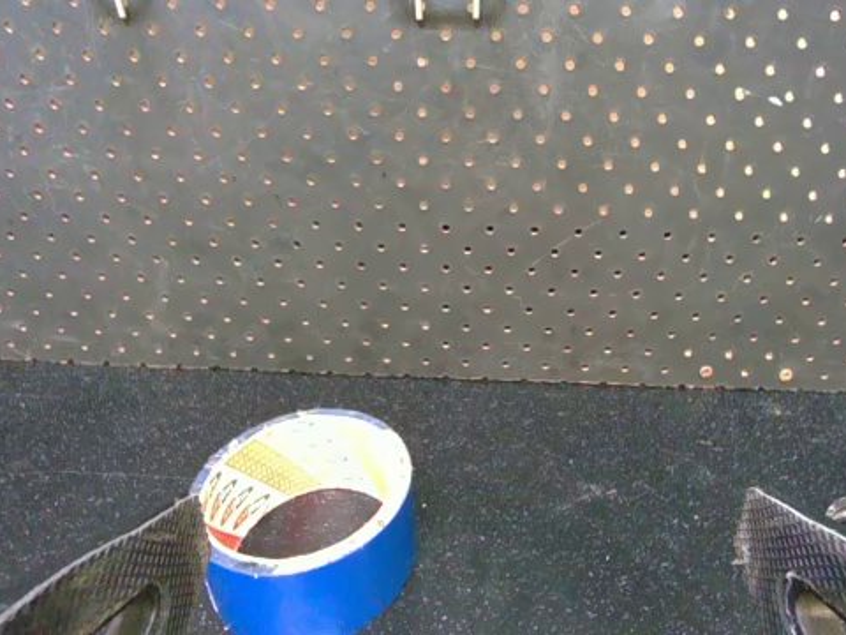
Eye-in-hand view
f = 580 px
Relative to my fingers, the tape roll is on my left.
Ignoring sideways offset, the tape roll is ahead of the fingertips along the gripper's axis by 0.13 metres.
